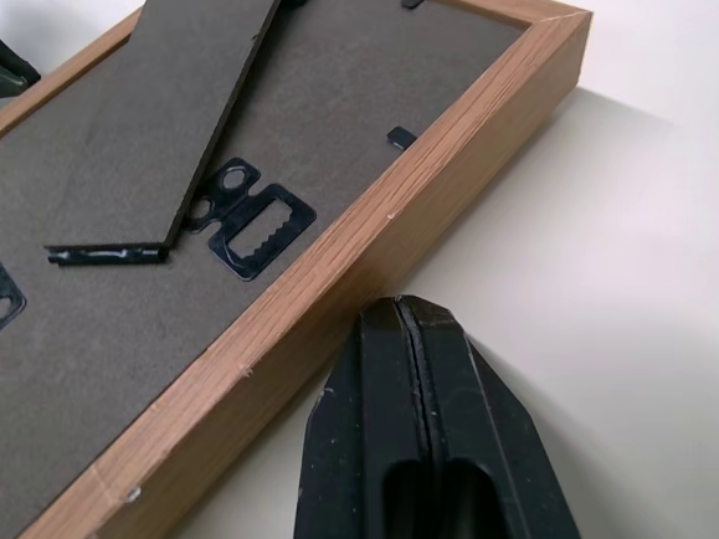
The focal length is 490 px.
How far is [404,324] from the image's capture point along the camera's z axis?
3.10 inches

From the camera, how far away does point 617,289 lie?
0.331 feet

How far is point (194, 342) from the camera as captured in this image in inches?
3.46

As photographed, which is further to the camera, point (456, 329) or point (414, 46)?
point (414, 46)

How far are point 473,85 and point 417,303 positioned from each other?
0.05m

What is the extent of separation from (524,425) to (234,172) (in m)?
0.08

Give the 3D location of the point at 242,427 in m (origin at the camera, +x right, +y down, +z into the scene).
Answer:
(-0.020, 0.028, 0.085)

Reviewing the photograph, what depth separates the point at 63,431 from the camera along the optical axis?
85 millimetres

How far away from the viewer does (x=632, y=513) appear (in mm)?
81

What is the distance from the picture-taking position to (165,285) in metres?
0.10

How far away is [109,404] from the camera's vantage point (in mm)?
85

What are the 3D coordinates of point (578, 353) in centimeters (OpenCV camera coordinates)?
(4.2, 1.6, 9.6)

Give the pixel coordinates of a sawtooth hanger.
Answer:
[257,229]

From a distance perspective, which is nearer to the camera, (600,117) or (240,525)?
(240,525)

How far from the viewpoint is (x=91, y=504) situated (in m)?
0.07

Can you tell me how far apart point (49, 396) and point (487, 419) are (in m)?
0.08
